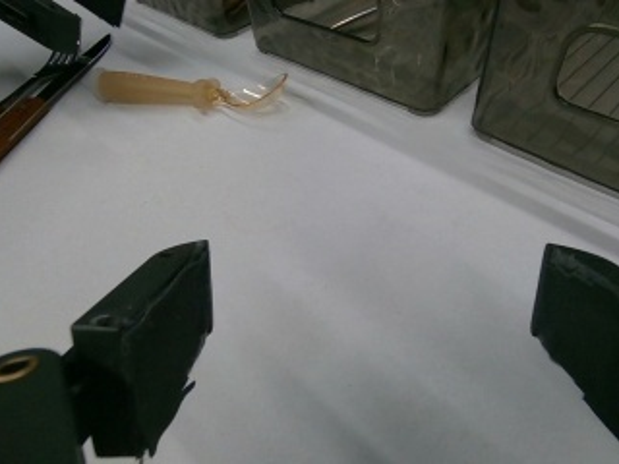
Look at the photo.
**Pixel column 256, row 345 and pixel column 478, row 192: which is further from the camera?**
pixel column 478, row 192

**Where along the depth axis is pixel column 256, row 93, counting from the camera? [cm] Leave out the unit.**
26.1

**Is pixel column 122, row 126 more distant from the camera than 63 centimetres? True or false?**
False

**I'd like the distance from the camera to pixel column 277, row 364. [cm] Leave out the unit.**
14.2

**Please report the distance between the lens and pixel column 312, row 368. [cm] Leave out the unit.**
14.0

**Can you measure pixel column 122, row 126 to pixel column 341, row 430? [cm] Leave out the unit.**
21.5

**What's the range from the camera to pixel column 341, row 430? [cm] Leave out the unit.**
12.5

